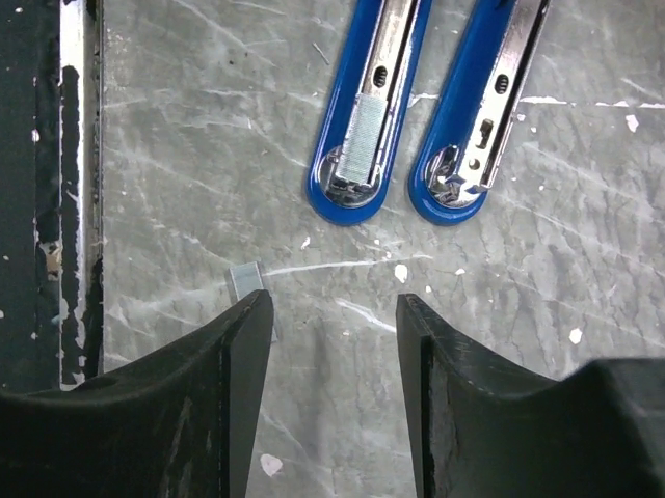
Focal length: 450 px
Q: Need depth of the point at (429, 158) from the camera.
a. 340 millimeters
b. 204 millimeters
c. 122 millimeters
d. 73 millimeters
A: b
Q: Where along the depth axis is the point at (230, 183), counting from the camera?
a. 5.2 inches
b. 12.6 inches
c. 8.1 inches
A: c
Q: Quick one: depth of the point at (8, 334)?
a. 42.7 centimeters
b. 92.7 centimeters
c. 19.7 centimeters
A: c
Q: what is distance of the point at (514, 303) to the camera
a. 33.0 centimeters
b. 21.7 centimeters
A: b
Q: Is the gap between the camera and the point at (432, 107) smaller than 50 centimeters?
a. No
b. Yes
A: b
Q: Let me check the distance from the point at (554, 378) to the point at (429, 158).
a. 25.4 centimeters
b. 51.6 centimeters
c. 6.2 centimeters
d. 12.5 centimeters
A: d
